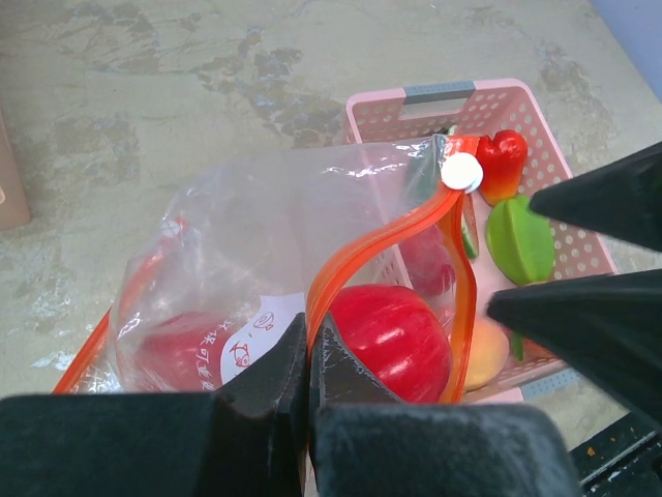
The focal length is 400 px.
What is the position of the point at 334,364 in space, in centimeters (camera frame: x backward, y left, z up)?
(-9.8, 0.0, -2.8)

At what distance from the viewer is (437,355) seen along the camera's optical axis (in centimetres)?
18.8

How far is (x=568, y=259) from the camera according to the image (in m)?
0.410

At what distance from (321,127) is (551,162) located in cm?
24.9

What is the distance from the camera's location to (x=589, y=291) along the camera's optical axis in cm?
13.8

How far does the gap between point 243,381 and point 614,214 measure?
0.205 meters

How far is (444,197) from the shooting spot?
0.165m

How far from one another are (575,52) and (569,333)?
60.8 cm

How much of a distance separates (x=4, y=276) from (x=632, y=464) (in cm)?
61.4

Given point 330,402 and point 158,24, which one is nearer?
point 330,402

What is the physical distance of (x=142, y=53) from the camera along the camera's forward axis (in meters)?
0.436

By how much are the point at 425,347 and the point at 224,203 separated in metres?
0.280

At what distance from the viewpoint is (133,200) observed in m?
0.382

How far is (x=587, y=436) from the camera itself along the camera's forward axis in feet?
1.323

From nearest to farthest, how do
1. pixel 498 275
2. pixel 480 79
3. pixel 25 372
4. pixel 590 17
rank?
pixel 25 372 → pixel 498 275 → pixel 480 79 → pixel 590 17

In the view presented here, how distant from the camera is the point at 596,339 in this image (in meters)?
0.144

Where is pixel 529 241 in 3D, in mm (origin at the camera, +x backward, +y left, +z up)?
(-408, -196, 11)

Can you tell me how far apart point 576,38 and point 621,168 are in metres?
0.542

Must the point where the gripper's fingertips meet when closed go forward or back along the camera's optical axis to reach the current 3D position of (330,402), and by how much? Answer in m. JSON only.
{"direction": "back", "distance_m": 0.072}

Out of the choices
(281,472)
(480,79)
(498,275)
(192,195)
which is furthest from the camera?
(480,79)

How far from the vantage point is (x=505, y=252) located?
1.393 feet

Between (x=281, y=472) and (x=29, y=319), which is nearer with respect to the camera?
(x=281, y=472)

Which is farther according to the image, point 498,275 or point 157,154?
point 498,275

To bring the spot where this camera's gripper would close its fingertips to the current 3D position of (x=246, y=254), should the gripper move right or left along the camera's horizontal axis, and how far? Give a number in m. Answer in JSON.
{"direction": "left", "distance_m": 0.079}

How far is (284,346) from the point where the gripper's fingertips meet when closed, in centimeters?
3.8

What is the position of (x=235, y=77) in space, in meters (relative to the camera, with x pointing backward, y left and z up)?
(-0.450, 0.114, 0.197)

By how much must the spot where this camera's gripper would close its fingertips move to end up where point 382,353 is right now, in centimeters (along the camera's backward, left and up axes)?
(-3.3, -2.9, -2.1)
